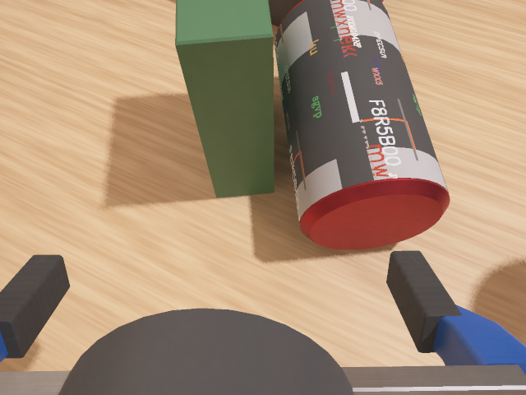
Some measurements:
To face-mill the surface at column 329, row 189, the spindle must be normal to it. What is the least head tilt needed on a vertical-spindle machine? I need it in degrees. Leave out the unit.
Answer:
42
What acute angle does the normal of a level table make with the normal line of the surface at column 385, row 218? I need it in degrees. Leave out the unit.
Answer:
90
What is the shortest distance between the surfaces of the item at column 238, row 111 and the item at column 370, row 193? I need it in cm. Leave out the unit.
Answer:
0.8
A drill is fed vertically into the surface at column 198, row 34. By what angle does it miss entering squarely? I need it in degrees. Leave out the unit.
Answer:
0
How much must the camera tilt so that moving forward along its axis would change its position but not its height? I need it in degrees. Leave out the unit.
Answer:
62
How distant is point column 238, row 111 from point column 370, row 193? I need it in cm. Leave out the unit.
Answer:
6.1
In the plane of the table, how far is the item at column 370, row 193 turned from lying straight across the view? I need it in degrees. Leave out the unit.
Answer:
85
